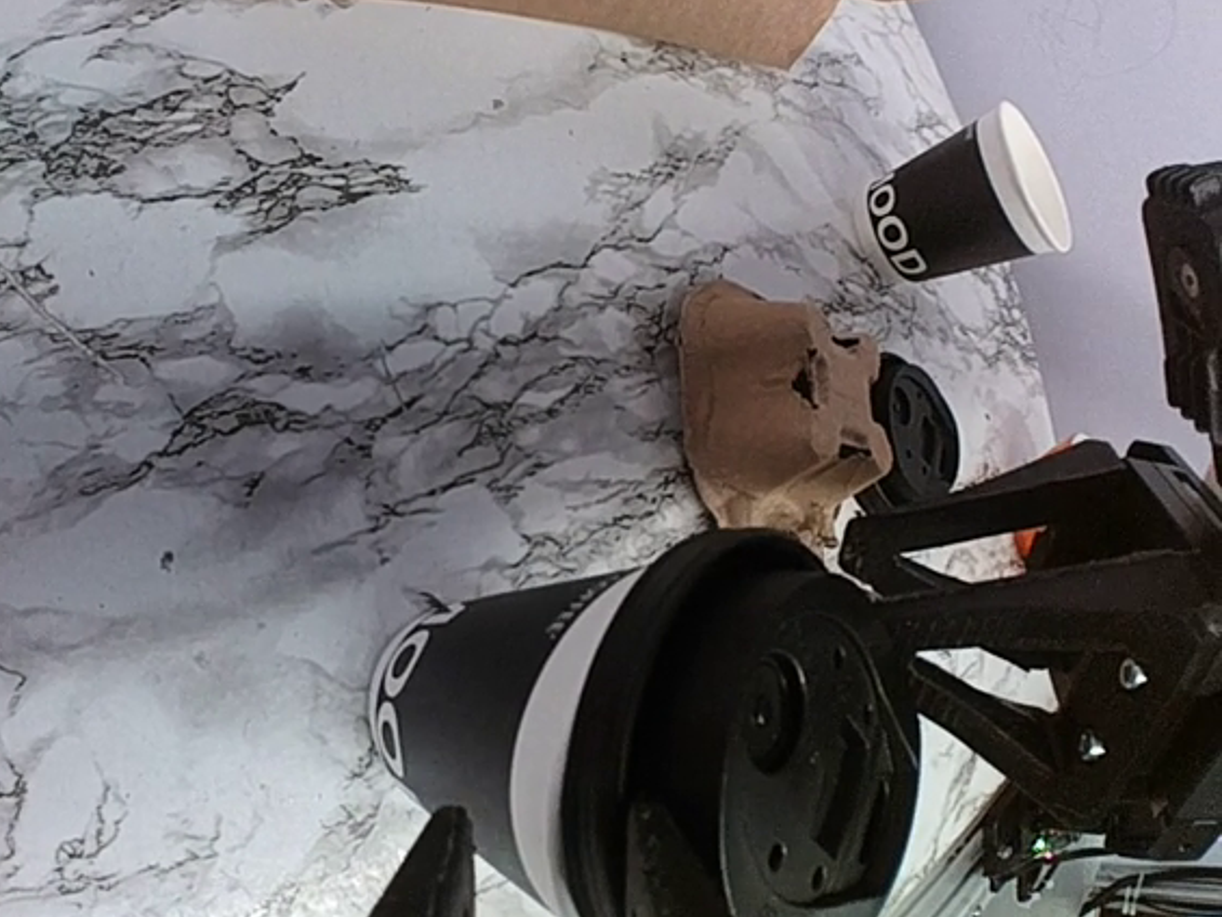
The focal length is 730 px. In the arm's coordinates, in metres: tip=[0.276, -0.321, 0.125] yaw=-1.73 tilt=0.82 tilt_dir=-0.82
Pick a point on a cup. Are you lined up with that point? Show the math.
Cup: pixel (974, 202)
Spot straight below the gripper: (523, 822)
Gap right in the picture ≈ 0.287 m
Gap up in the picture ≈ 0.216 m
Picture right, in the arm's axes = (cos(yaw), sin(yaw)) = (cos(-1.73), sin(-1.73)) = (-0.159, -0.987)
Picture up, in the arm's axes = (-sin(yaw), cos(yaw)) = (0.987, -0.159)
Move = gap right × picture right + gap up × picture up = 0.287 × (-0.159, -0.987) + 0.216 × (0.987, -0.159) = (0.168, -0.318) m
Goal = tip + move = (0.276, -0.321) + (0.168, -0.318) = (0.444, -0.639) m
Distance to move = √(0.168² + (-0.318)²) = 0.360 m
Lined up (within 0.02 m)? 0.360 ≥ 0.02, so no
